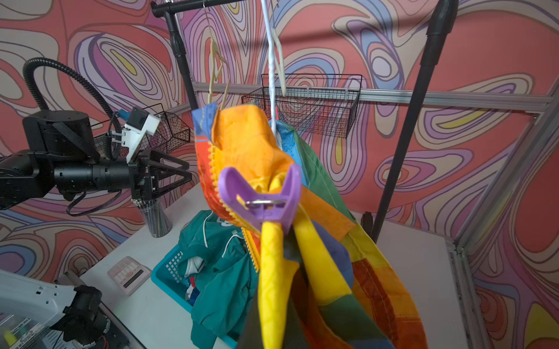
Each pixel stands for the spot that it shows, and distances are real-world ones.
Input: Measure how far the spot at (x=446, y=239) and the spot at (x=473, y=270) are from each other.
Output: 10.7 cm.
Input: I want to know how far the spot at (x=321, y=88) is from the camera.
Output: 68.3 cm.
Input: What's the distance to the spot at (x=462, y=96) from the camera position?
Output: 51.3 cm.
